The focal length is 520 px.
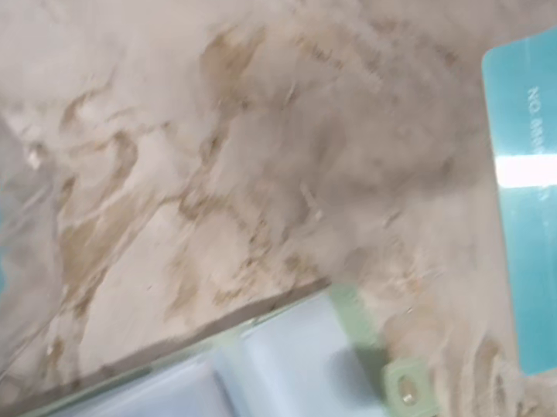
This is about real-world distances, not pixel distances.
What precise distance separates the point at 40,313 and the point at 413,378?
135 millimetres

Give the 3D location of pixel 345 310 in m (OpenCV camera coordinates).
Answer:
(0.026, 0.040, 0.216)

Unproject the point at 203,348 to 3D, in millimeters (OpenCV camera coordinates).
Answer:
(-25, 44, 167)

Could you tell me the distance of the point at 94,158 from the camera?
185mm

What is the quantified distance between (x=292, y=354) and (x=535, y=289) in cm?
7.6

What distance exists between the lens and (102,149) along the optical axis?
18.9 centimetres

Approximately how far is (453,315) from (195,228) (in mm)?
145

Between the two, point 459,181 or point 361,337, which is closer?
point 361,337

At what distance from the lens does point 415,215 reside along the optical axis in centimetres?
29.2

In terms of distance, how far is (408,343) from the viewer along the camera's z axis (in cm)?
24.4

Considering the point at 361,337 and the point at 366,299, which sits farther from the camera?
the point at 366,299

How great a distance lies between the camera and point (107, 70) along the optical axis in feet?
0.681

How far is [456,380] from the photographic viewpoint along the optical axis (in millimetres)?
253

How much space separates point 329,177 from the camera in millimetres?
263

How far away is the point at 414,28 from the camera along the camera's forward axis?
388 millimetres

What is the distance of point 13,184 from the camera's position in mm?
160

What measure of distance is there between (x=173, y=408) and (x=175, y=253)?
5.8 centimetres

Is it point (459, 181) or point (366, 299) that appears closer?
point (366, 299)

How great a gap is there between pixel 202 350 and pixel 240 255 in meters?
0.050

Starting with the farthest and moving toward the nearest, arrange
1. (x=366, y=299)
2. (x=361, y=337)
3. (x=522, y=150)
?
(x=366, y=299) → (x=361, y=337) → (x=522, y=150)

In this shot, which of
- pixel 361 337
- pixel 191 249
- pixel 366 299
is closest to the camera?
pixel 191 249

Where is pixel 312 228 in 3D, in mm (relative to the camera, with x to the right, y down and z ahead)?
(13, 10, 240)

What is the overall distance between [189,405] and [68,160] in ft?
0.296
